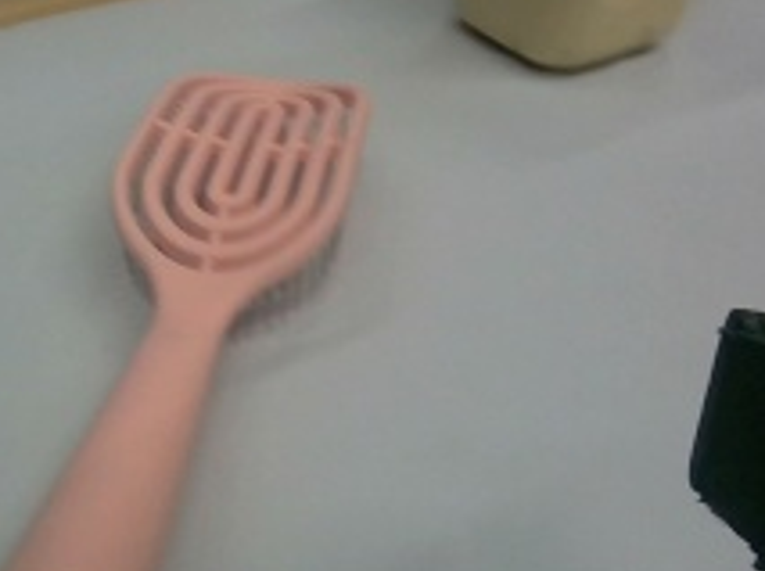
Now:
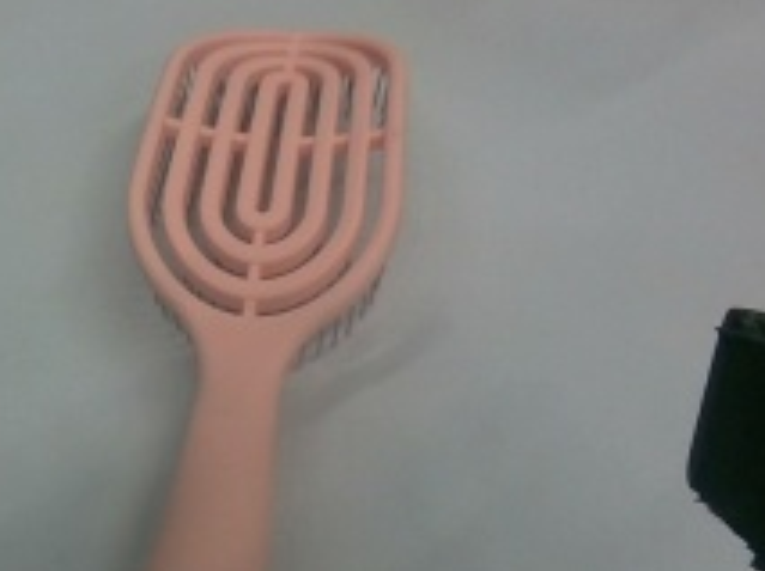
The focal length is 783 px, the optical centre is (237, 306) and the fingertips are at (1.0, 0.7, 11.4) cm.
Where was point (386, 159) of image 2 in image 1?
[343, 162]
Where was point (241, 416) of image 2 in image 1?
[182, 342]
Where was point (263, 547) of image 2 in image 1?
[183, 459]
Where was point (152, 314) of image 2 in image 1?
[123, 291]
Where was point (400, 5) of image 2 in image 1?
[381, 84]
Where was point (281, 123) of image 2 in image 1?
[257, 135]
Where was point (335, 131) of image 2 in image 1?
[303, 141]
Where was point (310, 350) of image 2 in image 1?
[261, 321]
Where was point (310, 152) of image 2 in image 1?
[279, 155]
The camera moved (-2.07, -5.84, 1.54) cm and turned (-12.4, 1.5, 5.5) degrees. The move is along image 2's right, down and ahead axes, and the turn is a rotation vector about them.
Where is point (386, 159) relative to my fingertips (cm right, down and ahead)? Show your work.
In image 1: (343, 162)
Lens distortion: small
Without the rotation = (343, 162) rotated by (12.4, -1.5, -5.5) degrees = (305, -32)
Shift in y = -32 - 159 = -191 px
Pixels from centre = -32 - 306 = -338 px
Depth = (focal length * move down - pixels from centre * move ahead) / shift = (783 * (-5.84) - (-338) * 1.54) / (-191) = (-4572.72 - (-520.52)) / (-191) = -4052.2 / (-191) = 21.2 cm
Right of the camera = (x - centre x) * depth / focal length = (386 - 237) * 21.2 / 783 = 4.0 cm
Down from the camera = (y - centre y) * depth / focal length = (159 - 306) * 21.2 / 783 = -4.0 cm
From the fingertips = (right, down, depth) - fingertips = (4.0, -4.0, 21.2) - (1.0, 0.7, 11.4) = (3.0, -4.7, 9.8) cm
Between the fingers? no
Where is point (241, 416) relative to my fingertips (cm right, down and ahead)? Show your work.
In image 1: (182, 342)
Lens distortion: small
Without the rotation = (182, 342) rotated by (12.4, -1.5, -5.5) degrees = (156, 178)
Shift in y = 178 - 416 = -238 px
Pixels from centre = 178 - 306 = -128 px
Depth = (focal length * move down - pixels from centre * move ahead) / shift = (783 * (-5.84) - (-128) * 1.54) / (-238) = (-4572.72 - (-197.12)) / (-238) = -4375.6 / (-238) = 18.4 cm
Right of the camera = (x - centre x) * depth / focal length = (241 - 237) * 18.4 / 783 = 0.1 cm
Down from the camera = (y - centre y) * depth / focal length = (416 - 306) * 18.4 / 783 = 2.6 cm
From the fingertips = (right, down, depth) - fingertips = (0.1, 2.6, 18.4) - (1.0, 0.7, 11.4) = (-0.9, 1.9, 7.0) cm
Between the fingers? no
